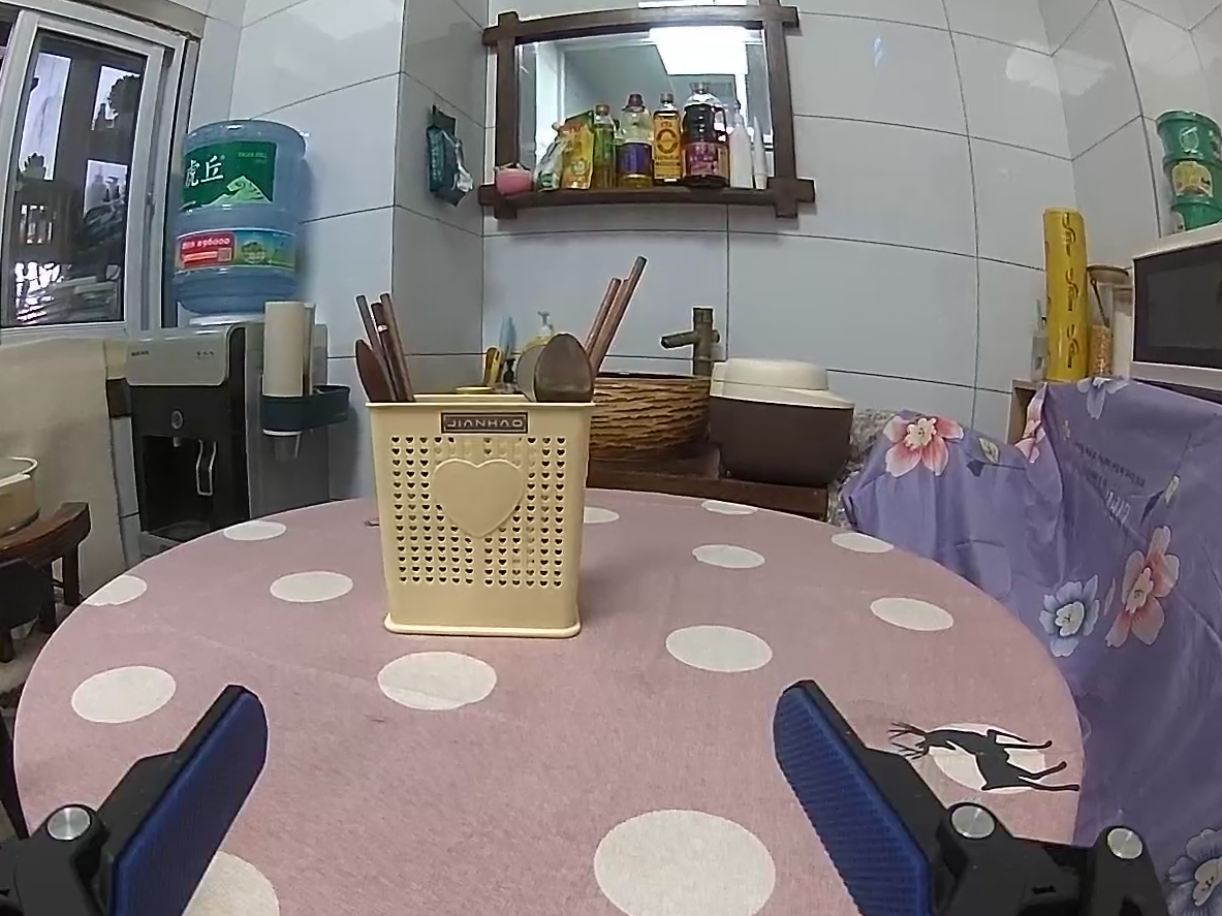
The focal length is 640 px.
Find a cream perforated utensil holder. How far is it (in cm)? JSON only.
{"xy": [480, 481], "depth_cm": 39.4}
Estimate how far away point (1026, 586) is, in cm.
72.8
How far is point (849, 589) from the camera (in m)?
0.491
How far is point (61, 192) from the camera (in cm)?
94.2
